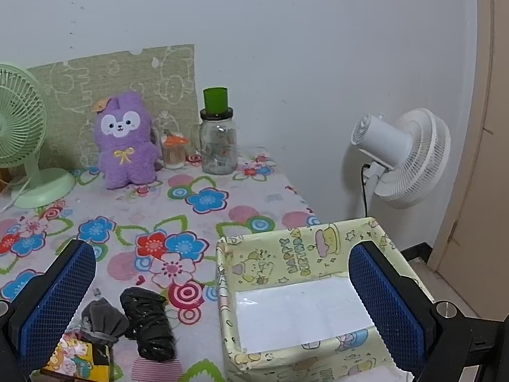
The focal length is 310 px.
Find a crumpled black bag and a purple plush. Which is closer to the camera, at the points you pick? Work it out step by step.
Crumpled black bag: pixel (148, 325), depth ≈ 30.1 cm
Purple plush: pixel (124, 141), depth ≈ 64.9 cm
Comparison: 30.1 < 64.9
Answer: crumpled black bag
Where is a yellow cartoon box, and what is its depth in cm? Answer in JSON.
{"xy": [304, 308], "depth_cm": 33.4}
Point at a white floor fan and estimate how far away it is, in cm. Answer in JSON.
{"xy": [408, 153], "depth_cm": 70.2}
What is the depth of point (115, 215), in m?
0.56
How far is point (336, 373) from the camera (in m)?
0.23
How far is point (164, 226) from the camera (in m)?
0.52
